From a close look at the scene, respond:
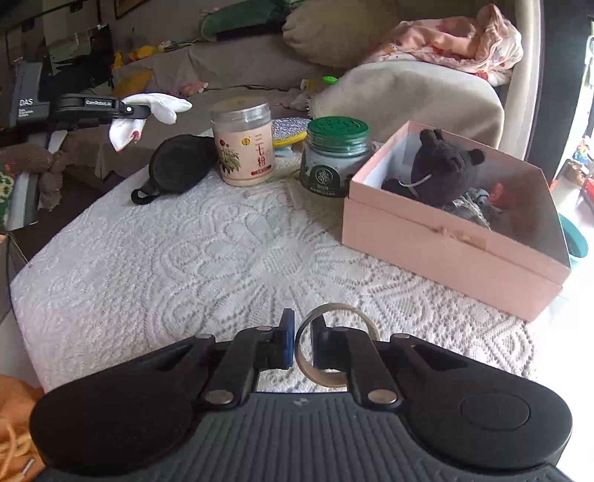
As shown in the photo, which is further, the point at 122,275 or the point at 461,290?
the point at 122,275

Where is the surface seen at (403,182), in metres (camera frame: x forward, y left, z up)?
(0.328, -0.130, 0.087)

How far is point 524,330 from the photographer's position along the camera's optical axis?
0.562ft

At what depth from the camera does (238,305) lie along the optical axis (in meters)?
0.213

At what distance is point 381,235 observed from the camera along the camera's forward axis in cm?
22.1

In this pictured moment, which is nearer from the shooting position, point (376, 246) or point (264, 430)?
point (264, 430)

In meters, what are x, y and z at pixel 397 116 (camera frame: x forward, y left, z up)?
(0.365, -0.146, 0.203)

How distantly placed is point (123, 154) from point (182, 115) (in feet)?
0.876

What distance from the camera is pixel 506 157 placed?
10.28 inches

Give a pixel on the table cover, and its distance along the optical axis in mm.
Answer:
(208, 252), 256 mm

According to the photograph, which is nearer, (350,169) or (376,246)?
(376,246)

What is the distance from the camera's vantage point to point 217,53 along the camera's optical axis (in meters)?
1.043

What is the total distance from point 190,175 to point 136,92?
1.597 m

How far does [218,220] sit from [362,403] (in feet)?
0.870

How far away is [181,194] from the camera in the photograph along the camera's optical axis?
33.5cm

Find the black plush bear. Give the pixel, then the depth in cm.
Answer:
(441,167), 24.1 cm

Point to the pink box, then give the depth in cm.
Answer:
(445, 252), 19.2 cm

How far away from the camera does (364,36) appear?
0.721m

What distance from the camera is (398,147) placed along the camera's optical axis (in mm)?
310

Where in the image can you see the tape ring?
(336, 345)

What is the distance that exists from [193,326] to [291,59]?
1092 mm
